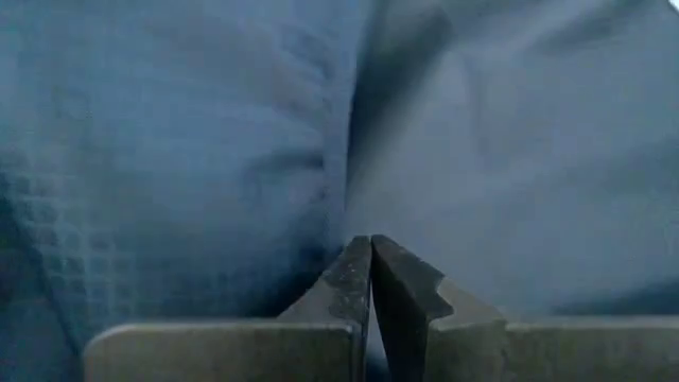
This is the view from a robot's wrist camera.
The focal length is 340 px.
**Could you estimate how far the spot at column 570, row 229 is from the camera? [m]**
About 0.150 meters from the camera.

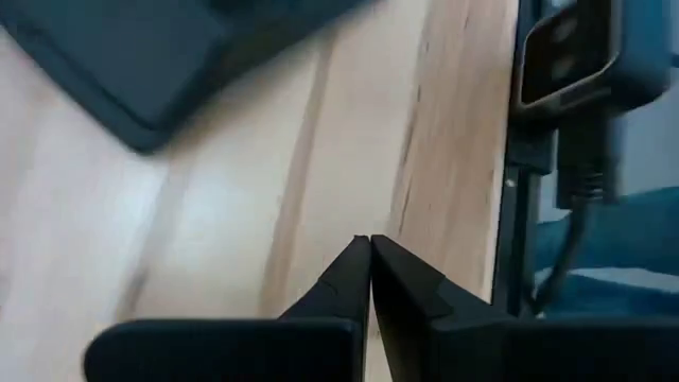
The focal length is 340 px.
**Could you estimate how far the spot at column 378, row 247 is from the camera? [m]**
About 0.091 meters from the camera.

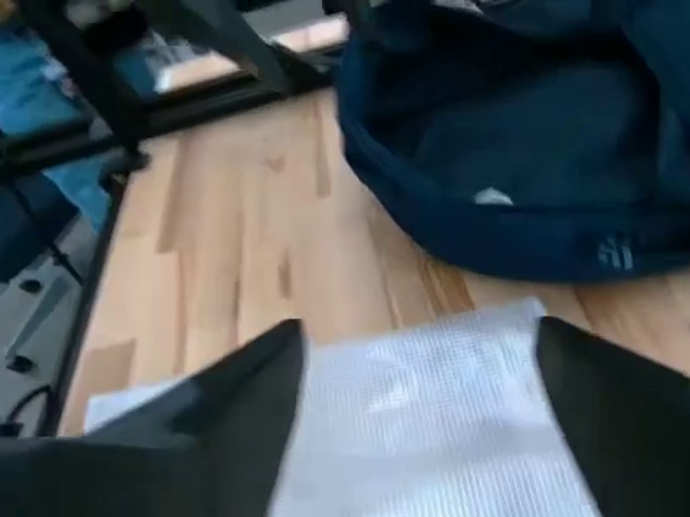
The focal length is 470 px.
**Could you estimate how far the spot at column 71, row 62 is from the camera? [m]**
About 0.512 meters from the camera.

